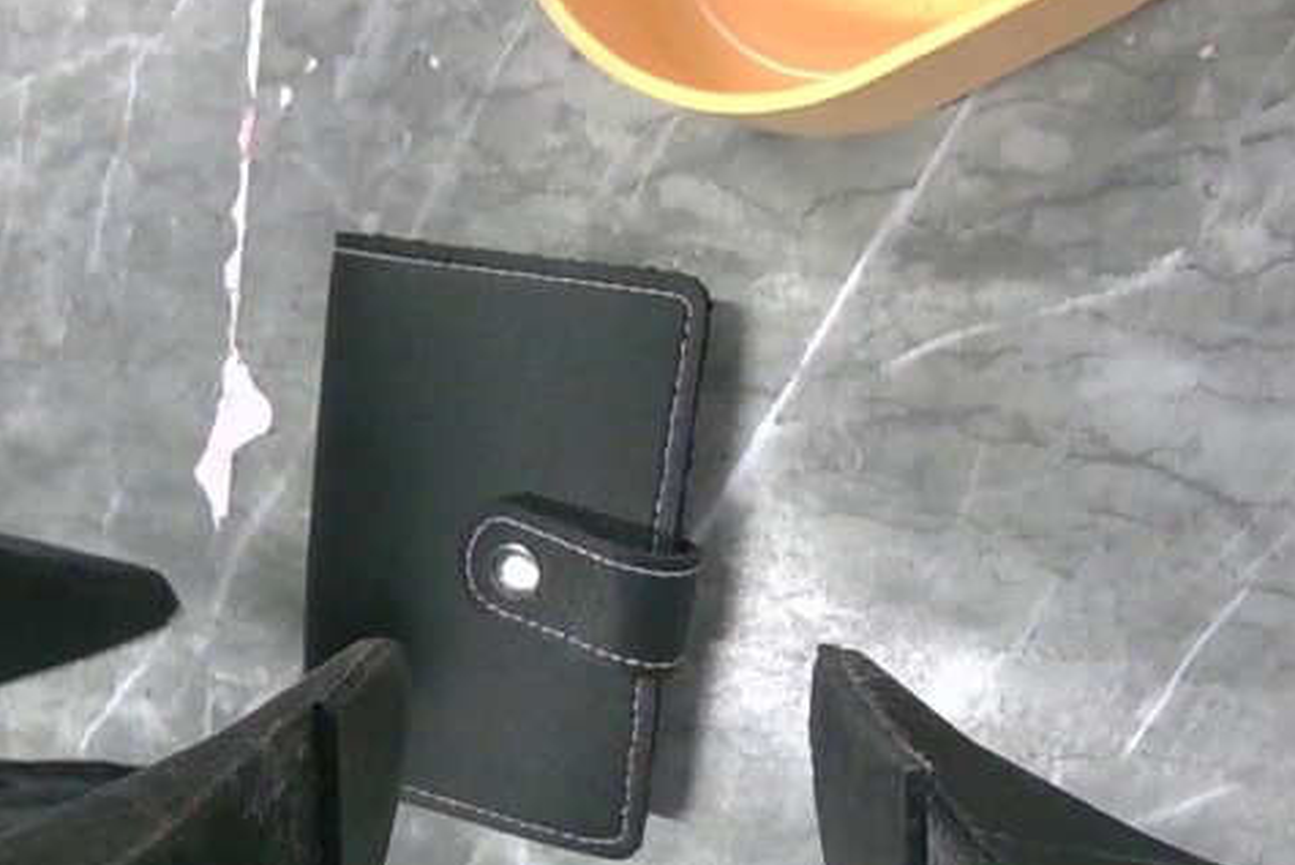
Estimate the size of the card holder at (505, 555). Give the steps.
Actual size ≈ 10.5 cm
Edges: (480, 823), (528, 257)
Apparent size = √((528 − 480)² + (823 − 257)²) = 568 px
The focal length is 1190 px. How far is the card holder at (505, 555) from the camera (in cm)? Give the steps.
Distance = focal length × actual size ÷ apparent size = 1190 × 10.5 ÷ 568 = 22.0 cm
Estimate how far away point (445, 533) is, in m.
0.213
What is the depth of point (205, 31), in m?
0.238
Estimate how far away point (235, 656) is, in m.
0.265
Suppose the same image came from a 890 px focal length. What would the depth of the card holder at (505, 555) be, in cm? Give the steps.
Distance = focal length × actual size ÷ apparent size = 890 × 10.5 ÷ 568 = 16.5 cm
